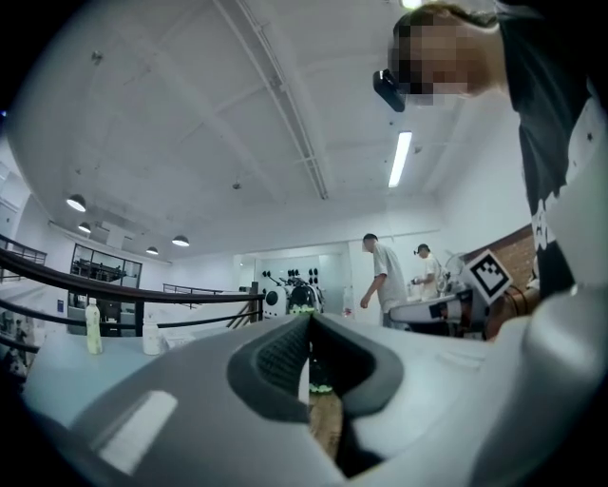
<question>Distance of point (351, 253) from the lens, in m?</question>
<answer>3.431m</answer>
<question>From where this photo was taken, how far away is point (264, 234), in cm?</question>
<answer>407.0cm</answer>
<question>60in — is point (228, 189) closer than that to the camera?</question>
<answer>no</answer>
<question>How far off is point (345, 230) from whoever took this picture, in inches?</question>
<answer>138.5in</answer>
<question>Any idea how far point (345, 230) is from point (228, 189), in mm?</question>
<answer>3278mm</answer>
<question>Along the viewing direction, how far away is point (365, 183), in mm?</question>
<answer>3369mm</answer>
